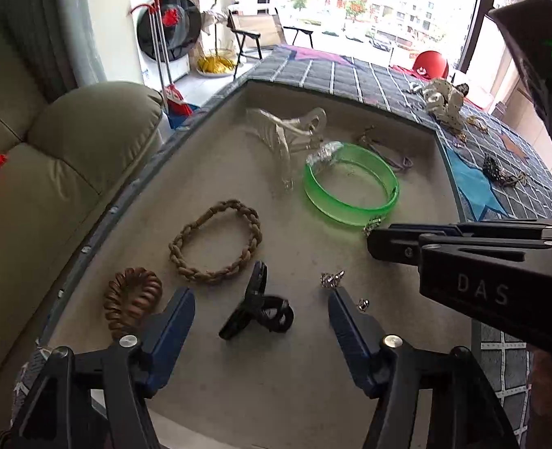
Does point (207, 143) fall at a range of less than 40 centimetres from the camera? Yes.
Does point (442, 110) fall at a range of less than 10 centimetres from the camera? No.
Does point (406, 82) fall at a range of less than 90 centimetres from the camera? Yes.
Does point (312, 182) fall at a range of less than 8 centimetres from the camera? No.
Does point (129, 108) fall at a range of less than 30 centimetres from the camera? No.
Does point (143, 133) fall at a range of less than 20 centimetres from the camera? No.
